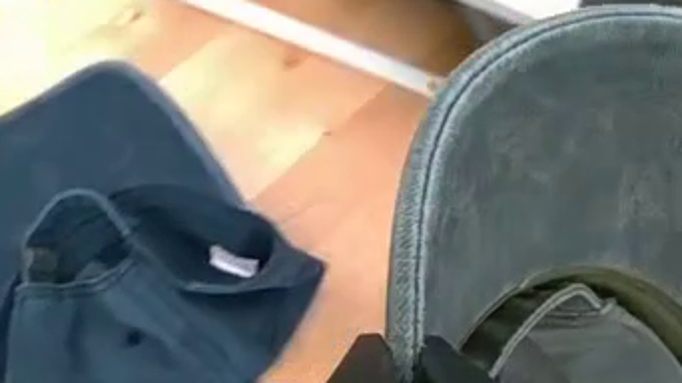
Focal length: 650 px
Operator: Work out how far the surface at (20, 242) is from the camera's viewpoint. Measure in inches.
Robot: 14.1in
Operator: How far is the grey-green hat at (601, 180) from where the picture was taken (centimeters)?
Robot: 15.7cm
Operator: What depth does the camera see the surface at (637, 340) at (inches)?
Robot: 6.5in
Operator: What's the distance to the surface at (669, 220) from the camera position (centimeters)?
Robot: 16.3cm
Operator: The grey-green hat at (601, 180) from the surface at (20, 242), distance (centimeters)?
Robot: 31.8cm
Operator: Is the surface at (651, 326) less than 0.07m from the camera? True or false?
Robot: False
